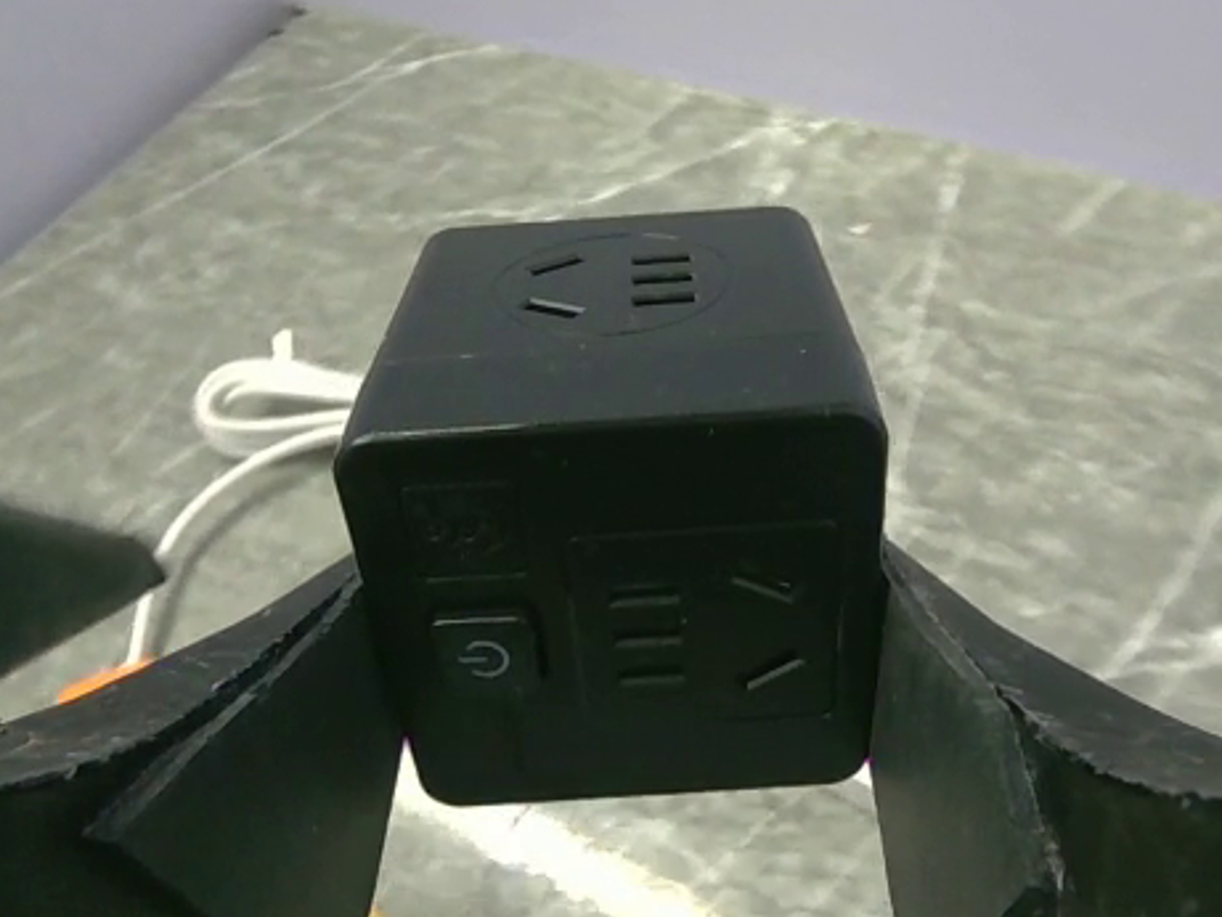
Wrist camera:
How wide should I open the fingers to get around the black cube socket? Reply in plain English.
It measures about 58 millimeters.
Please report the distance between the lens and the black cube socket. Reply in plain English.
The black cube socket sits about 110 millimeters away.
